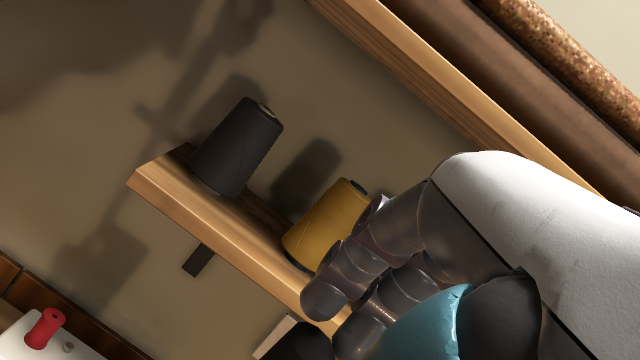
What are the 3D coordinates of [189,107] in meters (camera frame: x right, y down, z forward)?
(-0.174, -0.097, 0.722)

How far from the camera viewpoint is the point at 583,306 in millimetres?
82

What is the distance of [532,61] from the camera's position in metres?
0.49

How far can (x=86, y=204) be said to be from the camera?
2.454 feet

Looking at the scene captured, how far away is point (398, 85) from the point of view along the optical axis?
28.22 inches

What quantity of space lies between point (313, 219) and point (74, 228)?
372 millimetres

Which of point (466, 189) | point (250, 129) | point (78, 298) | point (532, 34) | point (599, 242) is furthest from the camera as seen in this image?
point (78, 298)

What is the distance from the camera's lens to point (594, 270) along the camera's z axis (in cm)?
8.4

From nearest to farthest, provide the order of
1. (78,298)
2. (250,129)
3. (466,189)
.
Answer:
(466,189), (250,129), (78,298)

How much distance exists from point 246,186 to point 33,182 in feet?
0.96

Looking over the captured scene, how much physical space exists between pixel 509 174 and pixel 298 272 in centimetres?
48.9

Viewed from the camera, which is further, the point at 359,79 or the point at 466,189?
the point at 359,79

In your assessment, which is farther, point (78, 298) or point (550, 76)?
point (78, 298)

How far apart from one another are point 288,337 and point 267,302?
0.56 meters

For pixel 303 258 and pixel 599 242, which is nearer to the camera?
pixel 599 242

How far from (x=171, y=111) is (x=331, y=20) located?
0.24 m

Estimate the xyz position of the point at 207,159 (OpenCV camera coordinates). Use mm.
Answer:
(-124, -23, 596)

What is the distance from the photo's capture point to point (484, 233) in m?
0.11

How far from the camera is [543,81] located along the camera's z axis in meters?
0.49

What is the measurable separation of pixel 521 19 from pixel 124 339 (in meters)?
0.67

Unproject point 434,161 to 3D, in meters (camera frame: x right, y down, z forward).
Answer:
(0.156, -0.025, 0.737)

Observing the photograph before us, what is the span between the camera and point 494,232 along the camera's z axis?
0.11m

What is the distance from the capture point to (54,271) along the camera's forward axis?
0.77 m
